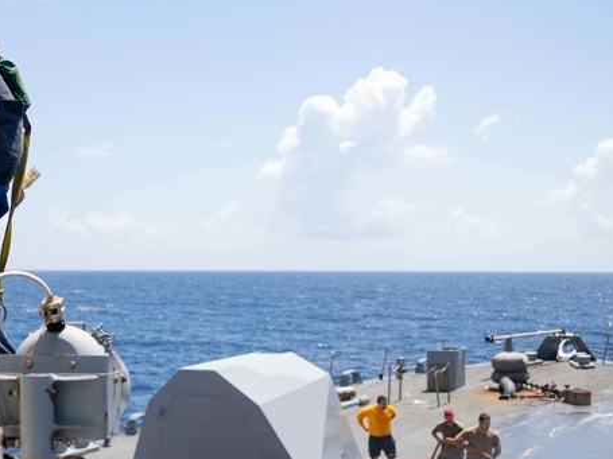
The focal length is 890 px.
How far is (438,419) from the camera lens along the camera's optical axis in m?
23.3

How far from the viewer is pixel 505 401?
2615 centimetres

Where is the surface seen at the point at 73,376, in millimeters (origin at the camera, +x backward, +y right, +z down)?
(-2467, -664, 419)

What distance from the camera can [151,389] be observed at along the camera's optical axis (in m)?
59.6

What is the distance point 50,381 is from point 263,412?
10220 millimetres

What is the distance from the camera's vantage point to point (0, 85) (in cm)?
345

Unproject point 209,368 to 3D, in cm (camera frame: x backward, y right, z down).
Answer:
(-1290, -144, 205)

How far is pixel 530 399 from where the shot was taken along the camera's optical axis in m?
26.5

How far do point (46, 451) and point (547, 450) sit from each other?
1879 centimetres

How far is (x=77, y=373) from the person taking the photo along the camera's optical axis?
2489mm

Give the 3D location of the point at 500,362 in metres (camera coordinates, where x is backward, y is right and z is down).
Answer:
(-28.35, 6.06, 4.23)

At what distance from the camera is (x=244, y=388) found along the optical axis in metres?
12.6

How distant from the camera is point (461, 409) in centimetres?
2482

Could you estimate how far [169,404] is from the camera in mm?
12916
